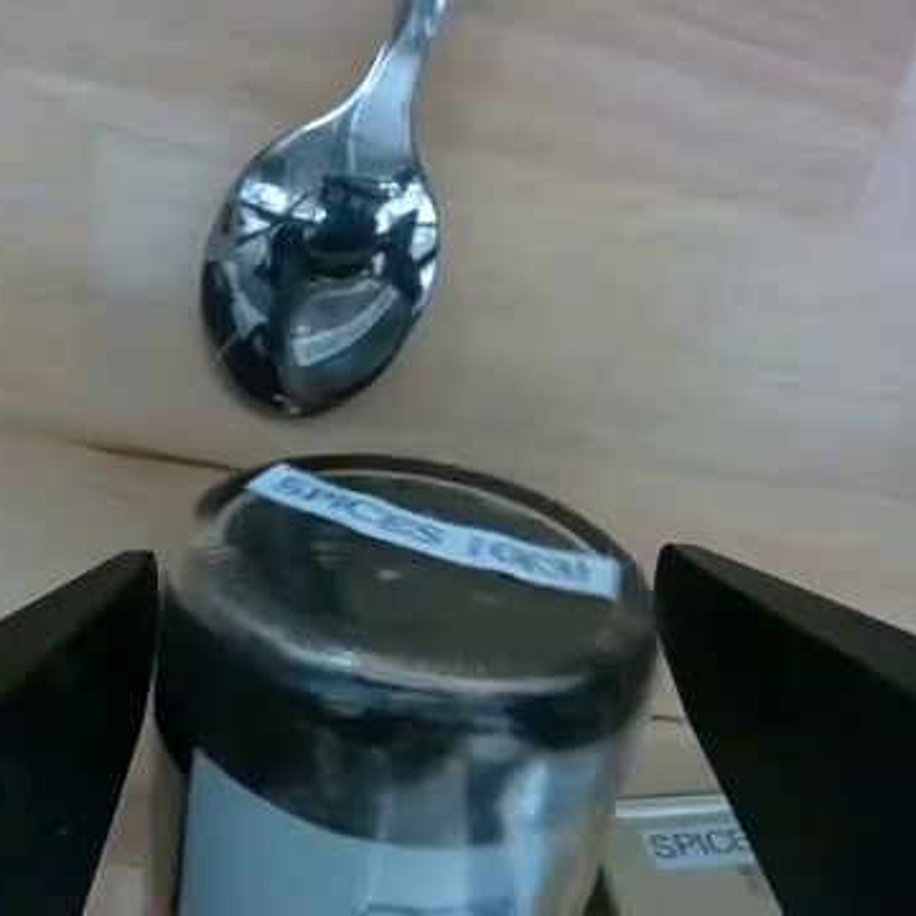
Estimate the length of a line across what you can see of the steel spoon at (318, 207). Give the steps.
Actual span ~ 2.9 cm
Edges: (223, 205), (437, 210)
Span in the image = sqrt((437 - 223)**2 + (210 - 205)**2) = 214 px
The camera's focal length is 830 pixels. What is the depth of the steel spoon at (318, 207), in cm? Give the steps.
Depth = focal length * actual span / span in the image = 830 * 2.9 / 214 = 11.2 cm
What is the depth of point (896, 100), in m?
0.111
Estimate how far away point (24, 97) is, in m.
0.108
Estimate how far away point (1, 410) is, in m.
0.123
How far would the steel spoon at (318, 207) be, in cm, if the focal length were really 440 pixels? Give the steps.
Depth = focal length * actual span / span in the image = 440 * 2.9 / 214 = 6.0 cm
